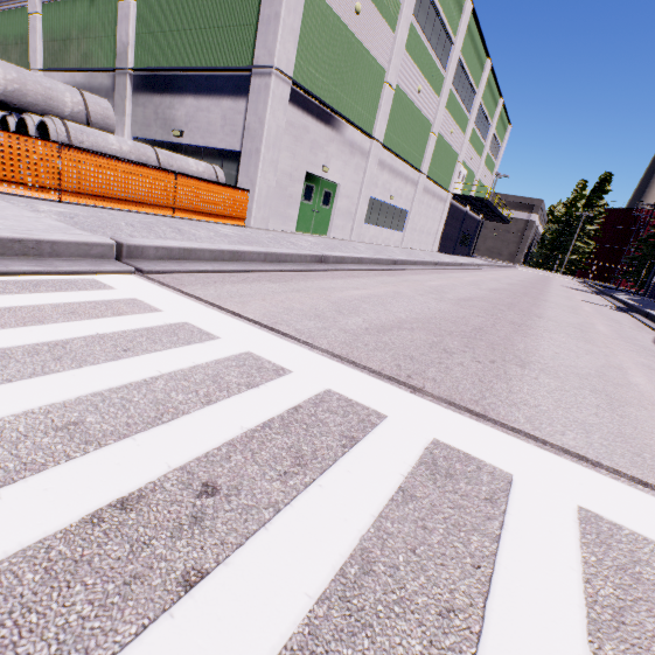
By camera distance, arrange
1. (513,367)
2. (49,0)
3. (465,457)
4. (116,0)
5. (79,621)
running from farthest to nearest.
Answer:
(49,0)
(116,0)
(513,367)
(465,457)
(79,621)

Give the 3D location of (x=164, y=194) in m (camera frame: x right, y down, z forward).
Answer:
(-4.59, -3.71, 10.43)

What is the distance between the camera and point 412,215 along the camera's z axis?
26.9 meters

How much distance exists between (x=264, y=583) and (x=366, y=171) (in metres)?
20.5

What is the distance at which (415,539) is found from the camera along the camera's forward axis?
1347mm

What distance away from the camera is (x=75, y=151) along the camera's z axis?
8382 mm

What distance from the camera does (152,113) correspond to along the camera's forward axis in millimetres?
15760

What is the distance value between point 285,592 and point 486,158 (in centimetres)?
4636

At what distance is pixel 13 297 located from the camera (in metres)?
2.74

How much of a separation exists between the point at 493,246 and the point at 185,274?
72353mm

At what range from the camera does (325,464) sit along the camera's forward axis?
165 centimetres

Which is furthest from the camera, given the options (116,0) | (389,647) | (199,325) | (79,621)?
(116,0)

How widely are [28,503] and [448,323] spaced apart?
16.1 feet

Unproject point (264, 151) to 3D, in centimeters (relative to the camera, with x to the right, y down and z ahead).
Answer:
(-219, -606, 1298)

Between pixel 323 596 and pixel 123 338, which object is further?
pixel 123 338

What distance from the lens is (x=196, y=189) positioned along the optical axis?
11.3 m

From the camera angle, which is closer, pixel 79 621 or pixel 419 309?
pixel 79 621

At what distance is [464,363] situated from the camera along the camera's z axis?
11.7 ft

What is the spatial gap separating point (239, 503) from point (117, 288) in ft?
9.57

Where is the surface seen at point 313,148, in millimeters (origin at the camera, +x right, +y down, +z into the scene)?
(-599, -7319, 15526)

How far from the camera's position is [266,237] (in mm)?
12424

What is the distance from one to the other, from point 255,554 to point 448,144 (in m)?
32.9

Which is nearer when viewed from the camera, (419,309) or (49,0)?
(419,309)
